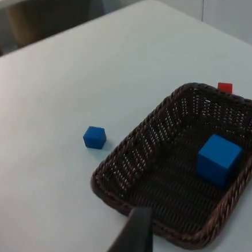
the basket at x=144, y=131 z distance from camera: 55cm
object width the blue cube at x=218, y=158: 5cm
